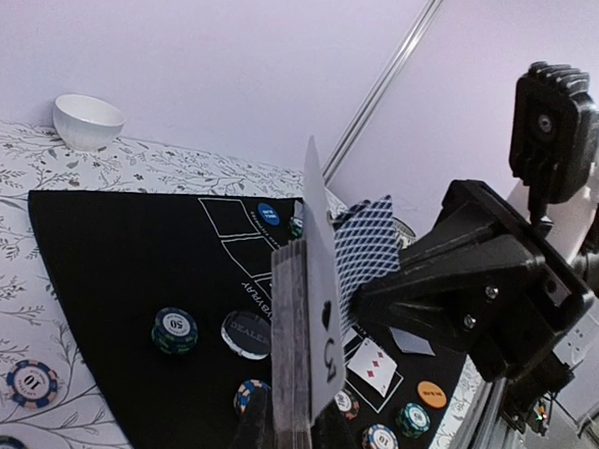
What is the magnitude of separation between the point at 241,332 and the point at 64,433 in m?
0.205

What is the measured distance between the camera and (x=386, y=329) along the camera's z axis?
512 millimetres

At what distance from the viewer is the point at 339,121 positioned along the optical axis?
0.961m

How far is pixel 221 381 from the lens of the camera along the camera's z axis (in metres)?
0.288

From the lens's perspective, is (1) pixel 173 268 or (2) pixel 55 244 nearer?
(2) pixel 55 244

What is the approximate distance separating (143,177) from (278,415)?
50.8 centimetres

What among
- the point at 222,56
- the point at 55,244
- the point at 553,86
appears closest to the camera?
the point at 553,86

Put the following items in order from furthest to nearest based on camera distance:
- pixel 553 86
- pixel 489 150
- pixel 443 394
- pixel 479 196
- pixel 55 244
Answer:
pixel 489 150, pixel 443 394, pixel 55 244, pixel 479 196, pixel 553 86

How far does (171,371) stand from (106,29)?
1.648 ft

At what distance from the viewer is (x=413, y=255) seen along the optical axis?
0.140m

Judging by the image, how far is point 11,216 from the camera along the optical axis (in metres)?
0.284

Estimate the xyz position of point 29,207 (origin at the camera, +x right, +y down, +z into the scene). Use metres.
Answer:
(-0.290, -0.018, 0.295)

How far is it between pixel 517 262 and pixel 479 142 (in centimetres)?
78.9

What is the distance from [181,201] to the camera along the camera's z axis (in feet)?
1.518

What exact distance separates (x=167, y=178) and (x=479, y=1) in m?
0.941

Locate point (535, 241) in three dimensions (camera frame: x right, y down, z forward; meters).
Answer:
(0.119, 0.008, 0.148)

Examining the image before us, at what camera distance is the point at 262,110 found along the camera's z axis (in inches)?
30.03

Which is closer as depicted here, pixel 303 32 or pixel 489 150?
pixel 303 32

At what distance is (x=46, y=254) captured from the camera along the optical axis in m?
0.275

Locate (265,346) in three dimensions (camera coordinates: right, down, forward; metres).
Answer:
(-0.035, 0.128, 0.348)

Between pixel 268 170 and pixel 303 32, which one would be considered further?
pixel 268 170

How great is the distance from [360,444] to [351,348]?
0.144 metres

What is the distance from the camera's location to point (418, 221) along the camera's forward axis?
0.894 meters
